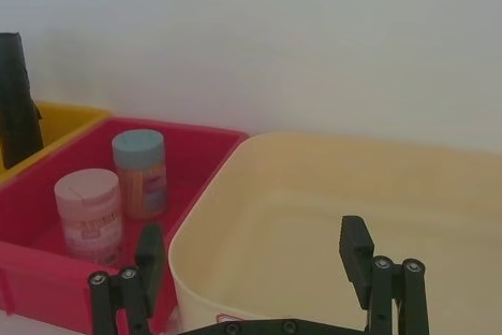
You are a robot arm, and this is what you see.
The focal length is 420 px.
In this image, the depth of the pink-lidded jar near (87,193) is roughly 317 millimetres.
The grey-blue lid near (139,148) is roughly 46 millimetres across.
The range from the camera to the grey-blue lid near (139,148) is 388 millimetres.
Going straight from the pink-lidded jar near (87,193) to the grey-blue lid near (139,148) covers 82 millimetres.
